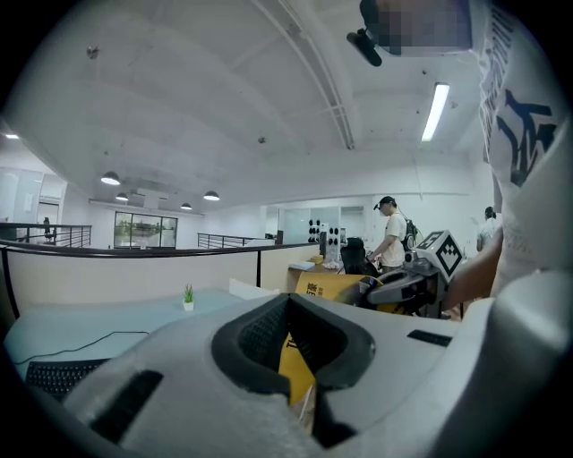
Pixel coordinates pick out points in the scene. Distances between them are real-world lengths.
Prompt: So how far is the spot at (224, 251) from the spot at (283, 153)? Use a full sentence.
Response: The spot at (224, 251) and the spot at (283, 153) sit about 3.73 m from each other.

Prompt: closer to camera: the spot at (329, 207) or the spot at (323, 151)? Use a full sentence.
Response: Between the spot at (323, 151) and the spot at (329, 207), the nearer to the camera turns out to be the spot at (323, 151).

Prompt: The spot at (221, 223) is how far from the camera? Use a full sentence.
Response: Measured from the camera, the spot at (221, 223) is 5.61 m away.

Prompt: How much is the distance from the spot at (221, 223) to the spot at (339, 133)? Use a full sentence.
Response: The spot at (221, 223) and the spot at (339, 133) sit about 5.40 m from each other.

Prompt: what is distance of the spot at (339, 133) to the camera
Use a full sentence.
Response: Relative to the camera, the spot at (339, 133) sits at a depth of 2.47 m.

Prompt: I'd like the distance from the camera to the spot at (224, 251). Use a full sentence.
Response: The z-distance from the camera to the spot at (224, 251) is 0.98 m.

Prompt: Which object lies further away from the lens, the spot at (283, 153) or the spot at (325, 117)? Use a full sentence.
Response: Of the spot at (283, 153) and the spot at (325, 117), the one with the larger depth is the spot at (283, 153).

